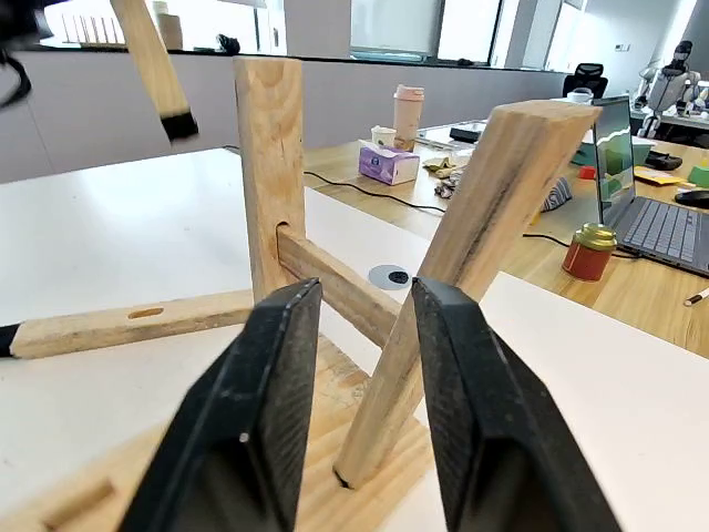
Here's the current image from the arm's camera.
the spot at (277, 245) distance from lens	25.0 cm
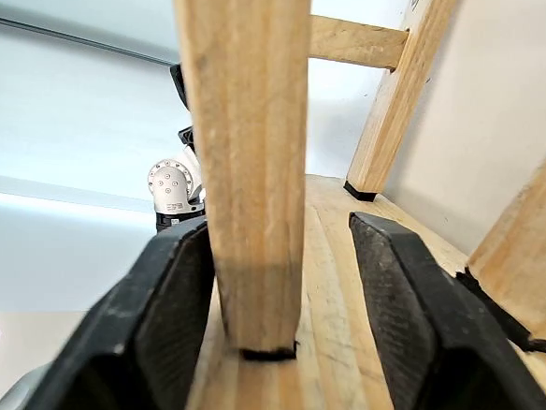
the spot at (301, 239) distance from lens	7.0 cm
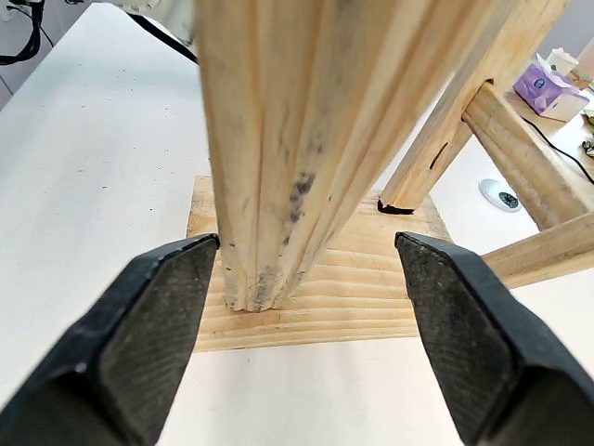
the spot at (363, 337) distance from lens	20.5 cm
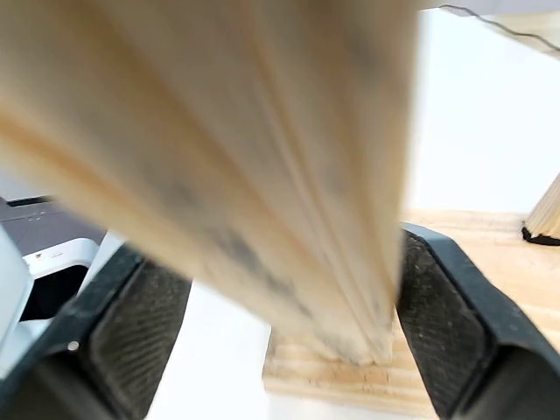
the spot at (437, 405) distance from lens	6.5 cm
